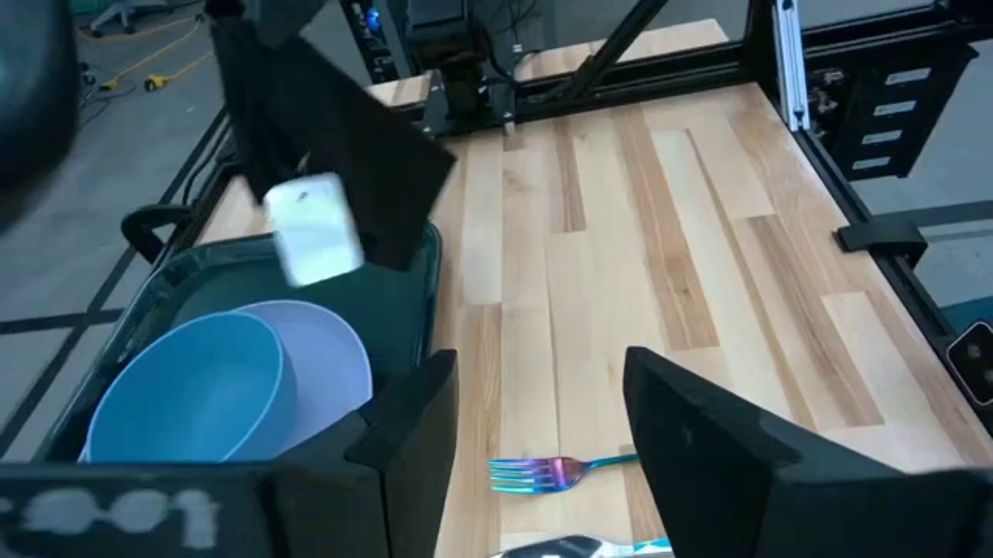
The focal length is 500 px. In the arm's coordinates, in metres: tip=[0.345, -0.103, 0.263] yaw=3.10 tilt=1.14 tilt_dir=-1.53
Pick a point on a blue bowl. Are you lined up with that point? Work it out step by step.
Blue bowl: pixel (197, 405)
Spot straight below the gripper: below the image
Offset right in the image ≈ -0.313 m
Offset up in the image ≈ 0.162 m
Image right, in the arm's axes = (cos(yaw), sin(yaw)) = (cos(3.10), sin(3.10)) = (-0.999, 0.042)
Image up, in the arm's axes = (-sin(yaw), cos(yaw)) = (-0.042, -0.999)
Move = offset right * image right + offset up * image up = -0.313 * (-0.999, 0.042) + 0.162 * (-0.042, -0.999) = (0.306, -0.175) m
New position = tip + move = (0.345, -0.103) + (0.306, -0.175) = (0.651, -0.278) m
Length of the move = sqrt(0.306^2 + (-0.175)^2) = 0.353 m
Lined up (within 0.02 m)? 0.353 >= 0.02, so no
